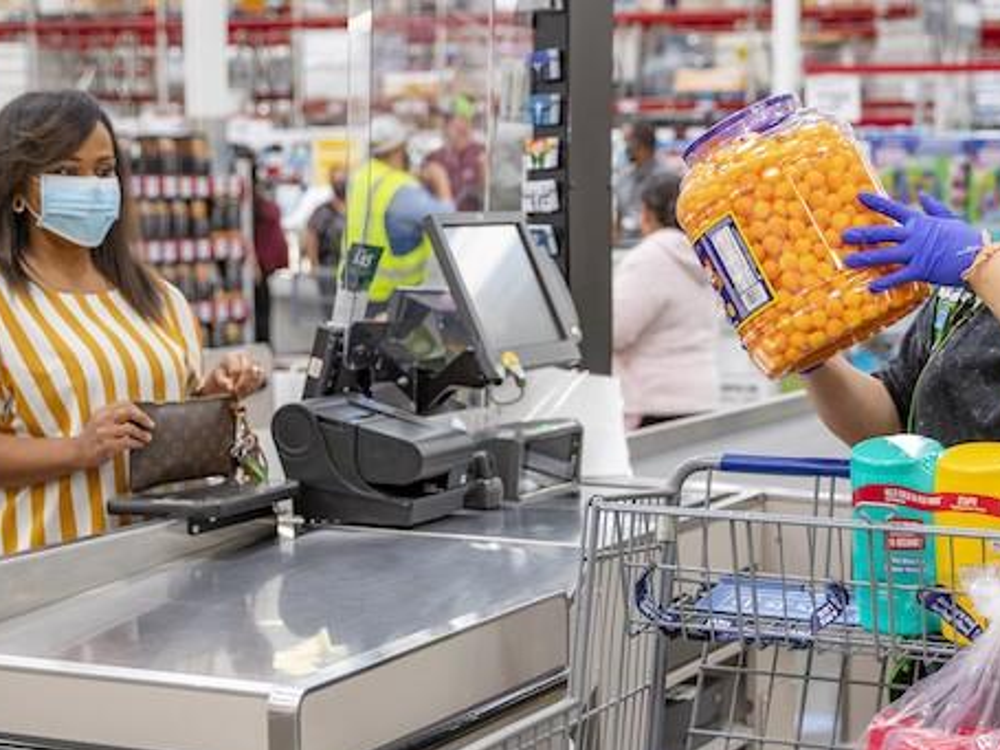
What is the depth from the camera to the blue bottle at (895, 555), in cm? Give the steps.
Opposite edges: (897, 434), (893, 636)
Actual span across the line of sight ≈ 19.1 cm
Span in the image = √((897 − 893)² + (636 − 434)²) = 202 px
Focal length ≈ 2030 px
Depth = focal length × actual span / span in the image = 2030 × 19.1 / 202 = 191.9 cm
